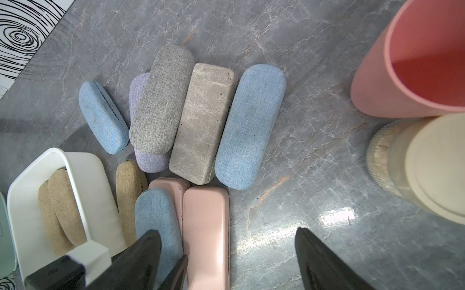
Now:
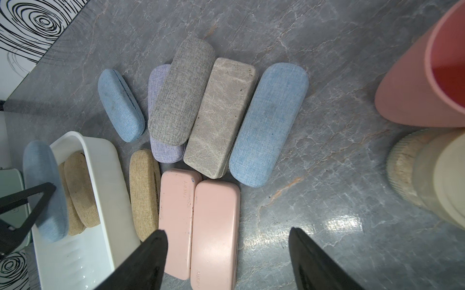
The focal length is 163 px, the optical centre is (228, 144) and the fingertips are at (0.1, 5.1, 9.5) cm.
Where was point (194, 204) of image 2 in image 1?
[183, 212]
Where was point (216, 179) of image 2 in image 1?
[203, 185]
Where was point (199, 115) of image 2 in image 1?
[182, 121]
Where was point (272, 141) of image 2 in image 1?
[255, 143]
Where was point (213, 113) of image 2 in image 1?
[195, 119]
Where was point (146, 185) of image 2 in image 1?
[133, 197]
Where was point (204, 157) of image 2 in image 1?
[190, 163]
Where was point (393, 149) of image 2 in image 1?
[371, 141]
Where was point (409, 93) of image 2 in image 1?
[376, 87]
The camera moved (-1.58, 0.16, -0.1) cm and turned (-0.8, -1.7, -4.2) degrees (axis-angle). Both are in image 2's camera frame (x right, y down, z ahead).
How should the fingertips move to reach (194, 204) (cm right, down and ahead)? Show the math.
Same point in image 1: (183, 212)
Lens distortion: small
With the camera's turn undone = (183, 212) rotated by (0.8, 1.7, 4.2) degrees = (184, 206)
Disparity in x = 184 - 194 = -10 px
Pixels from centre = 184 - 228 = -44 px
Depth = (focal length * move right - pixels from centre * move ahead) / disparity = (163 * (-1.58) - (-44) * (-0.1)) / (-10) = (-257.54 - 4.4) / (-10) = -261.94 / (-10) = 26.2 cm
Right of the camera: about -5.4 cm
Down from the camera: about 8.9 cm
Offset = (right, down, depth) - fingertips = (-5.4, 8.9, 26.2) - (0.1, 5.1, 9.5) = (-5.5, 3.8, 16.7) cm
Between the fingers? no
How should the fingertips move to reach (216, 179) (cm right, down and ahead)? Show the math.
Same point in image 1: (203, 185)
Lens distortion: small, but non-square pixels can throw off triangulation
Estimated depth: about 26.3 cm
Right of the camera: about -1.9 cm
Down from the camera: about 5.3 cm
Offset = (right, down, depth) - fingertips = (-1.9, 5.3, 26.3) - (0.1, 5.1, 9.5) = (-2.0, 0.2, 16.8) cm
Between the fingers? no
